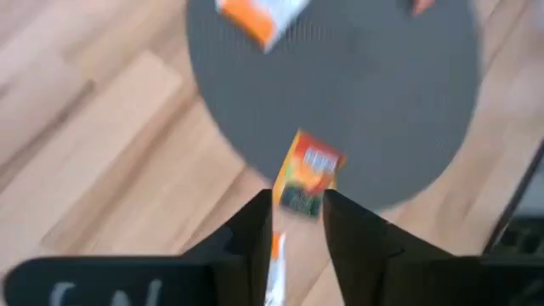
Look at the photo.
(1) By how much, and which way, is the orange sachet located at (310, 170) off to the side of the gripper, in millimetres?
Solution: Right by 26 millimetres.
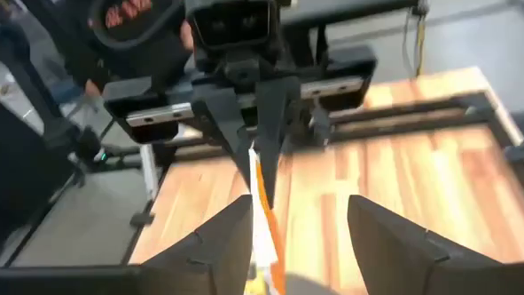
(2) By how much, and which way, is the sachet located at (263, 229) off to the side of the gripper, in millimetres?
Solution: Left by 17 millimetres.
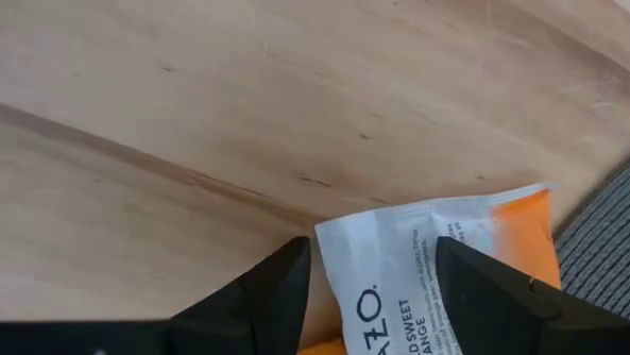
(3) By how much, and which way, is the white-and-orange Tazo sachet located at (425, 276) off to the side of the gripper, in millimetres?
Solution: Right by 15 millimetres.
